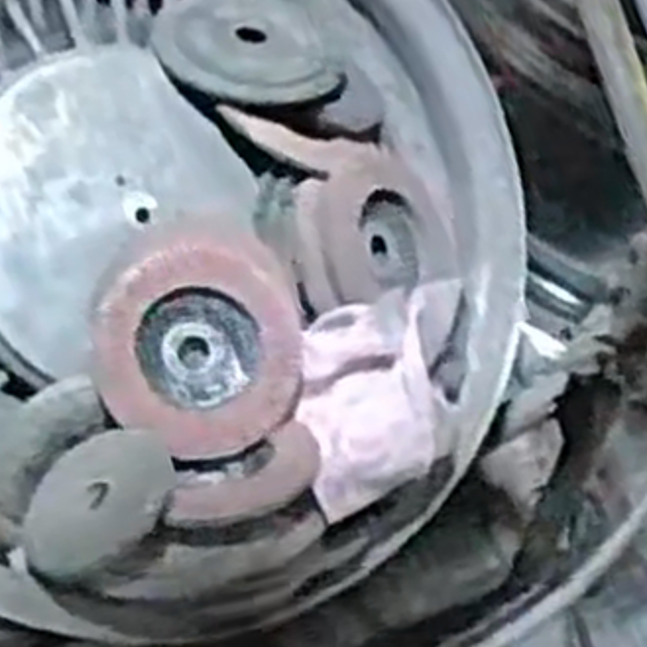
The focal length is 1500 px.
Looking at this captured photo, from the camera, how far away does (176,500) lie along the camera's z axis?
0.62 m

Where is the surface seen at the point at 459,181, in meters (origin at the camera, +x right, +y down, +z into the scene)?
(0.069, -0.072, 0.769)

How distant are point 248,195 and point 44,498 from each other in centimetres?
17.1

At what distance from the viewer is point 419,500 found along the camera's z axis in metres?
0.69

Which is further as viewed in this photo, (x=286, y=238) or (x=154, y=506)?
(x=286, y=238)

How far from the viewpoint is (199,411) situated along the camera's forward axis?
674 millimetres

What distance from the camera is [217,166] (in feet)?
2.33

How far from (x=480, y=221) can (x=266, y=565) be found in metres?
0.21

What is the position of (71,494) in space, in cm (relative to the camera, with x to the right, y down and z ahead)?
(-10.8, 7.4, 64.3)

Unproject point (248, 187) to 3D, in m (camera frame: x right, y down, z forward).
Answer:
(-0.035, -0.064, 0.706)

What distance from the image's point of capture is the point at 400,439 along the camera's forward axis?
663mm

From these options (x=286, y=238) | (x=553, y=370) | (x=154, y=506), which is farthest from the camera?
(x=553, y=370)

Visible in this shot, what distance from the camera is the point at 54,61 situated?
69.3cm

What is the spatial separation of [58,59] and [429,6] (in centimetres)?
19.5

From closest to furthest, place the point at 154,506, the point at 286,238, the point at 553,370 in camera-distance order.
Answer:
the point at 154,506 → the point at 286,238 → the point at 553,370

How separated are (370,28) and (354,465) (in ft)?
0.78

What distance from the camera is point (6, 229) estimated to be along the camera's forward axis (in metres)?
0.67

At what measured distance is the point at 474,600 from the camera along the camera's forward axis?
92.6 centimetres

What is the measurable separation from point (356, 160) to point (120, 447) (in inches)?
7.28

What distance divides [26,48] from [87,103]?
0.07 metres

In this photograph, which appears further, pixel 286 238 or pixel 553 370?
pixel 553 370

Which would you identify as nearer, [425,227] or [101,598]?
[101,598]

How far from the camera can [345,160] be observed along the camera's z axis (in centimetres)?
72.2
